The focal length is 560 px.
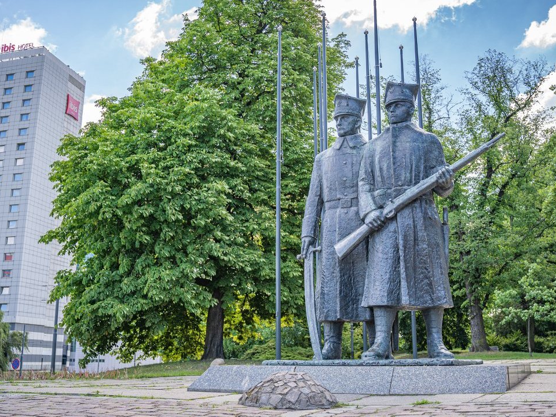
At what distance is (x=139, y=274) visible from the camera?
1600cm

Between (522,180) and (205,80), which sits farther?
(522,180)

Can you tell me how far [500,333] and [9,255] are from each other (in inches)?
1611

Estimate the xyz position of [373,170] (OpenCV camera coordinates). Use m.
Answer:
(1.30, -0.52, 7.65)

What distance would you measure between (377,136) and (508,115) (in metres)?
19.8

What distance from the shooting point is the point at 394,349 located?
47.8 feet

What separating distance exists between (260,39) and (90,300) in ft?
35.1

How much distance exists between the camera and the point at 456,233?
2392 centimetres

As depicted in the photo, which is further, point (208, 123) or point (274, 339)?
point (274, 339)

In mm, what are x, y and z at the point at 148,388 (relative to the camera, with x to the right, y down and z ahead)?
(-1913, 2667, 8358)

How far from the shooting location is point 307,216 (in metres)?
8.39

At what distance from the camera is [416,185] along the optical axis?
720 centimetres

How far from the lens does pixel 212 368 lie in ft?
25.5

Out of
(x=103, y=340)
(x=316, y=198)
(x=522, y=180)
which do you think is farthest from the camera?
(x=522, y=180)

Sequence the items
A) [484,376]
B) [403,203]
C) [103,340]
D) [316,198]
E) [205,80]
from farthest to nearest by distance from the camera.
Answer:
[205,80] > [103,340] > [316,198] > [403,203] > [484,376]

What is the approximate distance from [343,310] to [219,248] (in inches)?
328

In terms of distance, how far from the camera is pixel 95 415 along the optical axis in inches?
196

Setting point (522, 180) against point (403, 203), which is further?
point (522, 180)

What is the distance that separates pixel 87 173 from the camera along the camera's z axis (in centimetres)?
1630

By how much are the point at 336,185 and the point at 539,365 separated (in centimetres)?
608

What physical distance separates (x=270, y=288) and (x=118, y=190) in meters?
5.24

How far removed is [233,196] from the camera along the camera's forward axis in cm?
1783

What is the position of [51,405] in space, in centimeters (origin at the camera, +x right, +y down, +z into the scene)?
(-235, 205, 589)
